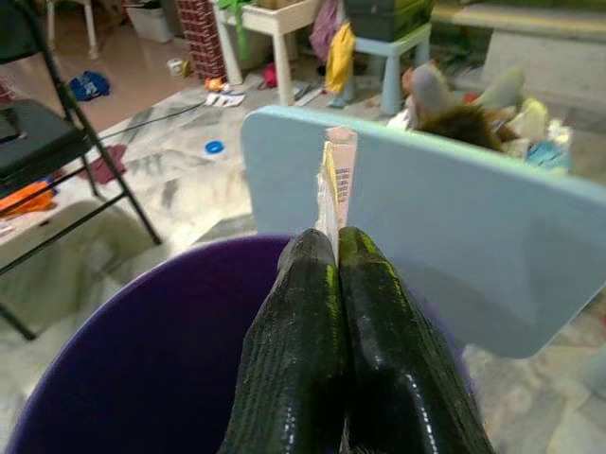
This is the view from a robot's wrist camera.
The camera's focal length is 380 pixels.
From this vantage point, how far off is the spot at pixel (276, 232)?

Estimated at 48.1cm.

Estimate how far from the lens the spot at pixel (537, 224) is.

Somewhere near 29.0cm.

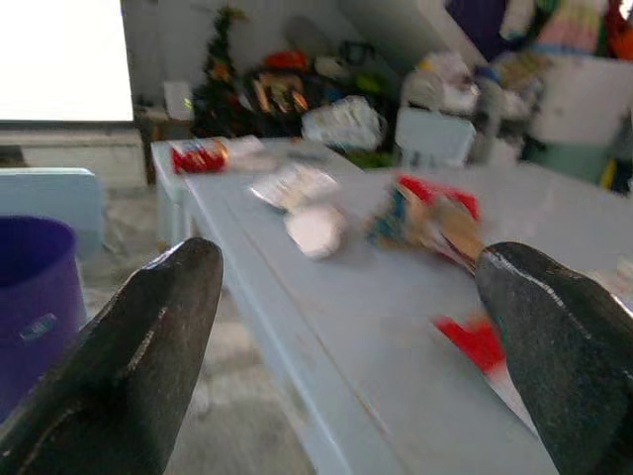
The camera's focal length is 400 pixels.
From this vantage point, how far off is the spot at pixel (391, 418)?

Estimated at 25.4cm.

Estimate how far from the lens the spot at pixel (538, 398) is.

Somewhere near 7.8cm.

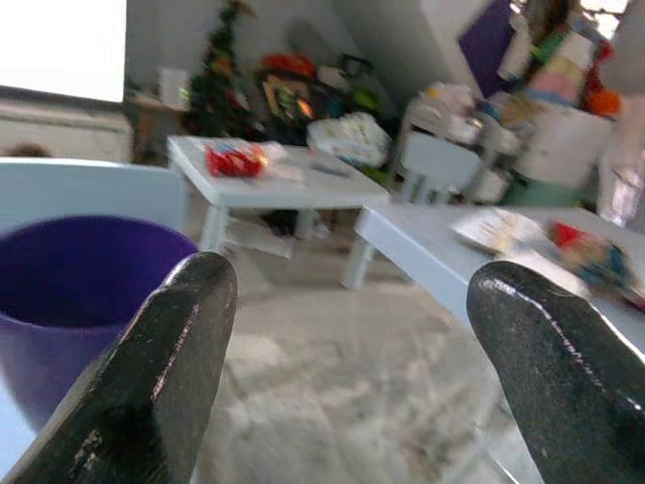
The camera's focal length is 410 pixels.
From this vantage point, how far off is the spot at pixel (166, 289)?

Estimated at 7.7cm.

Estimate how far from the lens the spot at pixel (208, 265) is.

Somewhere near 8.8cm.

